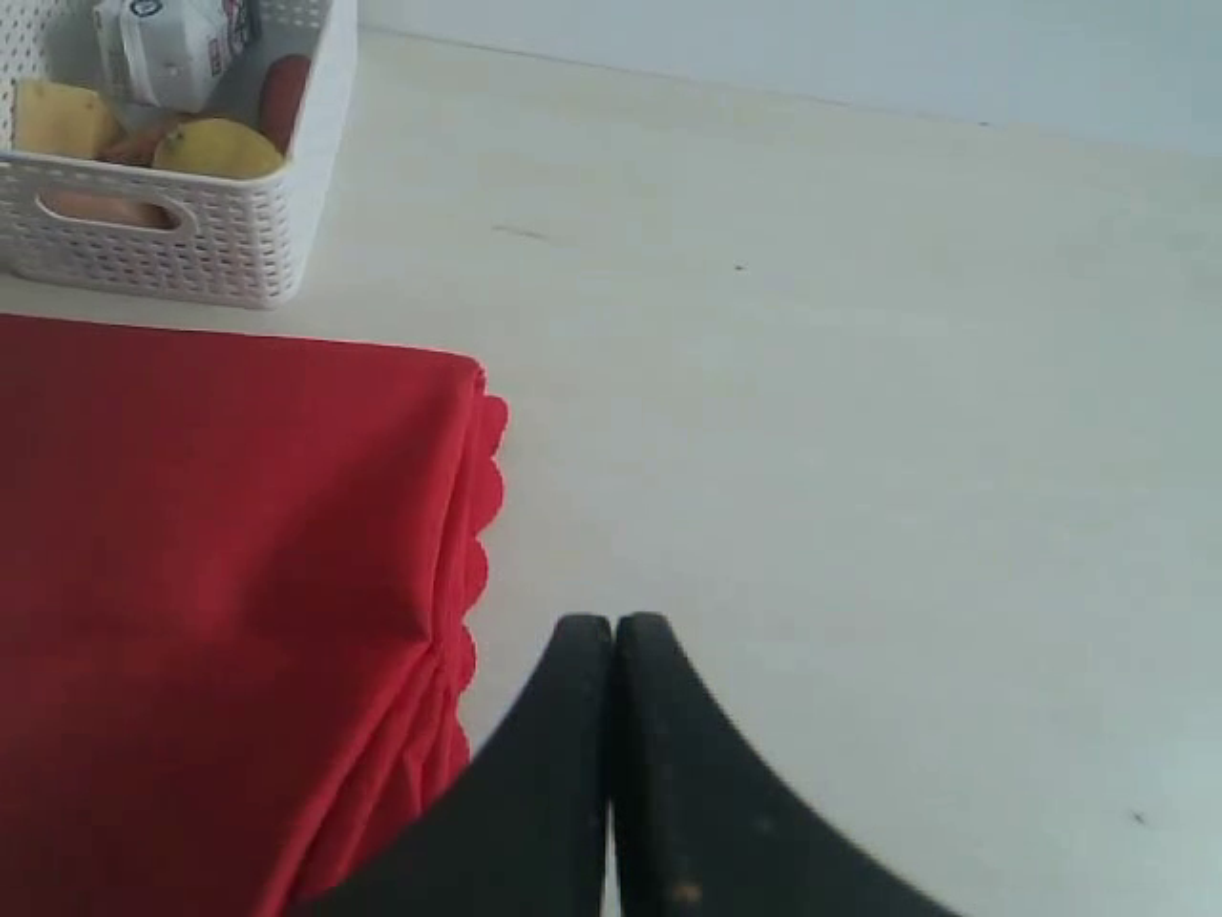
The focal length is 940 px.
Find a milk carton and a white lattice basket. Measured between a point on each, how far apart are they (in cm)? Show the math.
Milk carton: at (176, 41), depth ≈ 44.4 cm
White lattice basket: at (172, 239), depth ≈ 40.3 cm
Gap in the image plane ≈ 10.2 cm
Depth gap = 44.4 - 40.3 = 4.1 cm
Straight-line distance = sqrt(gap in the image plane^2 + depth gap^2) = sqrt(10.2^2 + 4.1^2) = 11.0 cm
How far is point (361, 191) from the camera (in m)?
0.507
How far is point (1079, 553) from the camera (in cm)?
44.9
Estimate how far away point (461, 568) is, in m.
0.374
